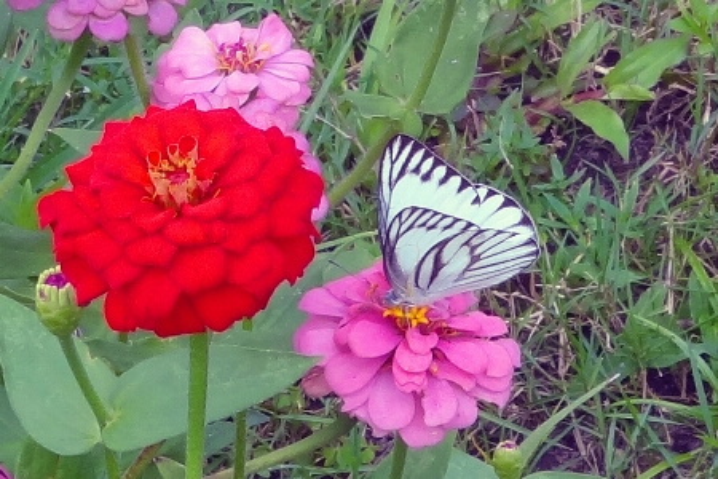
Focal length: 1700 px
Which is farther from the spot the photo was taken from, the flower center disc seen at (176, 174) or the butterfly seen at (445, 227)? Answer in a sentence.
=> That would be the butterfly.
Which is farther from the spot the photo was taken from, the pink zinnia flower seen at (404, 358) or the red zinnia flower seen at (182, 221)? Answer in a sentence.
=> That would be the pink zinnia flower.
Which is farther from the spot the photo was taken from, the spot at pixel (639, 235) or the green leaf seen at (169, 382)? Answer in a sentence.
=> That would be the spot at pixel (639, 235).
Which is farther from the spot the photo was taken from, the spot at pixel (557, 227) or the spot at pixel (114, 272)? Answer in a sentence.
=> That would be the spot at pixel (557, 227).
